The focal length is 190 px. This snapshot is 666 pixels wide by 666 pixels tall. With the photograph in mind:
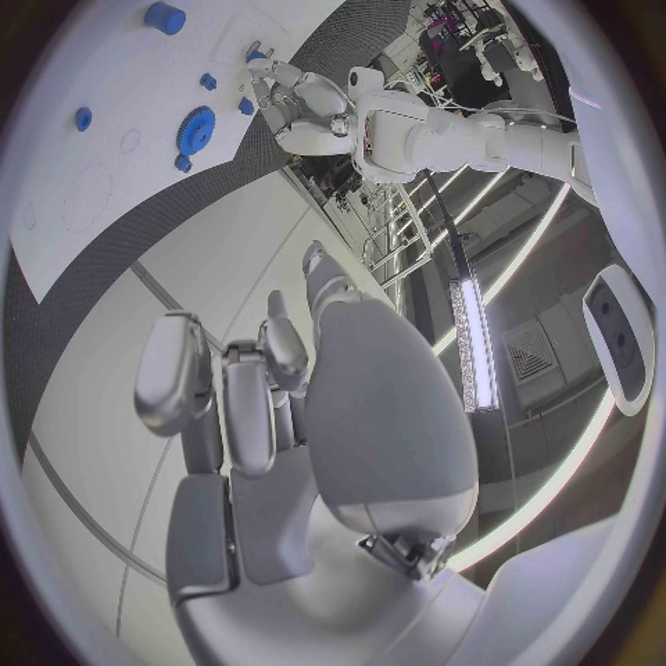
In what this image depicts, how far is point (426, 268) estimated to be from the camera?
2952 mm

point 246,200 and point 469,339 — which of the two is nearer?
point 469,339

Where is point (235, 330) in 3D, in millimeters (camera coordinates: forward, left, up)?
(1130, 585, 13)

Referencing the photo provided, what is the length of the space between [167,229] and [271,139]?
12.82 inches

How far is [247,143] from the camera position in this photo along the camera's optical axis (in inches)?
12.67

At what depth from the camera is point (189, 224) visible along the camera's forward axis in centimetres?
82.3

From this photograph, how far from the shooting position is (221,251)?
995 mm

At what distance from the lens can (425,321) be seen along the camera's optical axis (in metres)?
2.79

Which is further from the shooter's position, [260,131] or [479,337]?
[479,337]

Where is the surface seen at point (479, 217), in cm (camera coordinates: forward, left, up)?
(251.4, -281.9, 171.5)

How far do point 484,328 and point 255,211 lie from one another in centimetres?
129.5

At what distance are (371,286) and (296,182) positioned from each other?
84.7 cm

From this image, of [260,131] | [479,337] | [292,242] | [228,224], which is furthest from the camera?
[292,242]

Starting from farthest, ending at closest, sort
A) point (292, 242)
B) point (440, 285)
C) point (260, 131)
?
point (440, 285) → point (292, 242) → point (260, 131)

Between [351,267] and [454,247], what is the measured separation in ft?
2.58

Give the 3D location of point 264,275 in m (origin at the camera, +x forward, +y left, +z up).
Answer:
(1.225, 0.422, 0.319)

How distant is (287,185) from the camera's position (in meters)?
1.15

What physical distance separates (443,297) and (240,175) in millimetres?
2982

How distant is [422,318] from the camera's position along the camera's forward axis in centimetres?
285.0

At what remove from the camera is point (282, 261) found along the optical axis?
1301 mm

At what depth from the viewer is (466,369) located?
502mm

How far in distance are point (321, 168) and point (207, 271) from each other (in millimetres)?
1458

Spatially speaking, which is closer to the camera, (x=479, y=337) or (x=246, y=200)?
(x=479, y=337)
